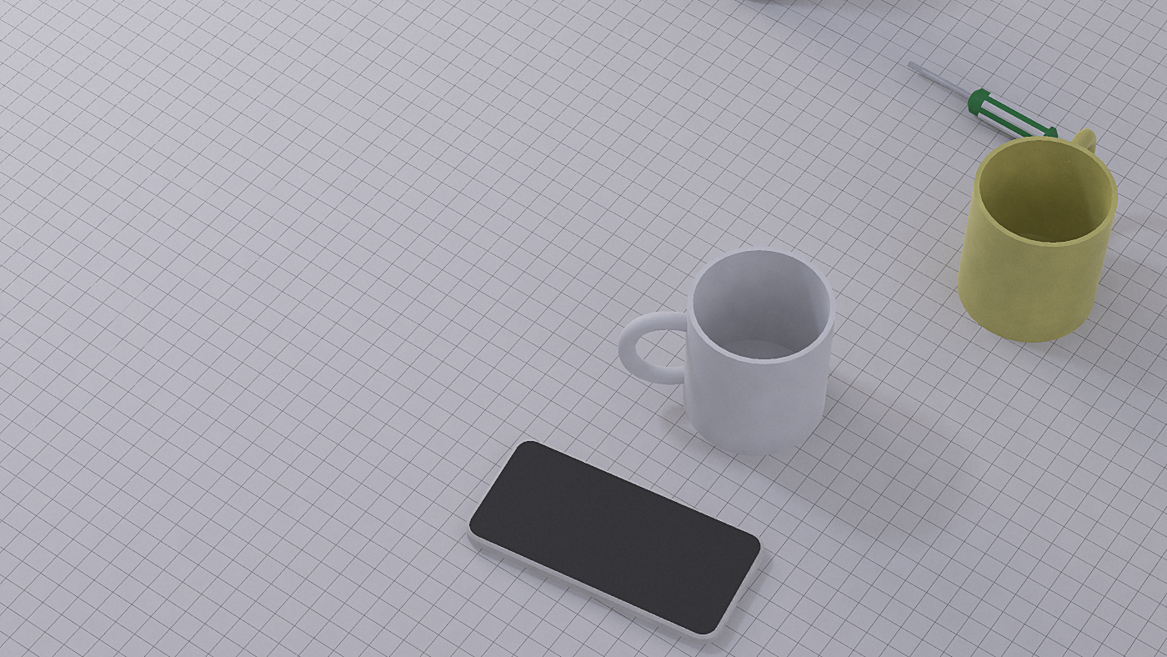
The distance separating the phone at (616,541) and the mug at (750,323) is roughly 0.16 m.
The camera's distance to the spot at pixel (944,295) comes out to 1.65 m.
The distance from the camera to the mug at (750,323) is 1.62 m.
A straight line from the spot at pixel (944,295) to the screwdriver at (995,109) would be 0.13 m long.
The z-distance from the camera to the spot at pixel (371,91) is 1.74 m.
